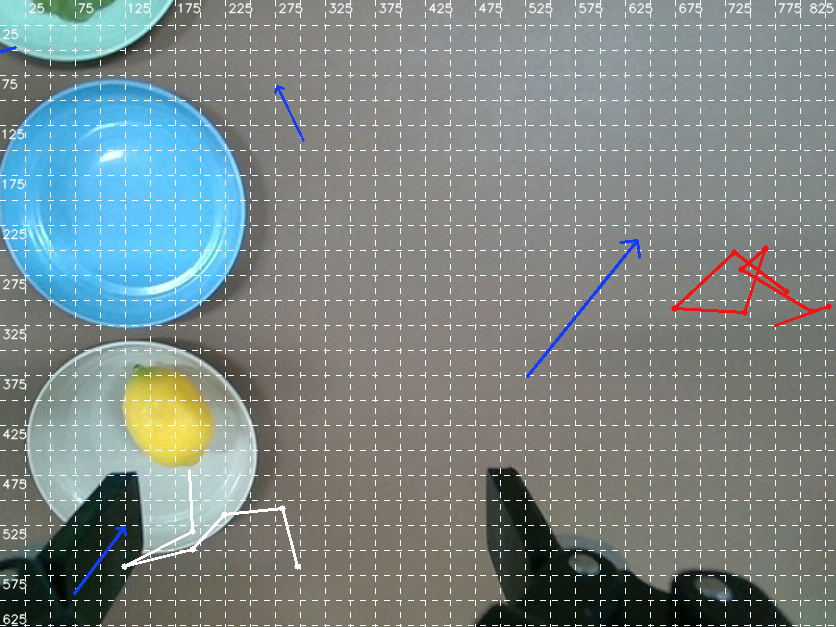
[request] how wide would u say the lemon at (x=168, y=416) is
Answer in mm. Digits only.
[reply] 69
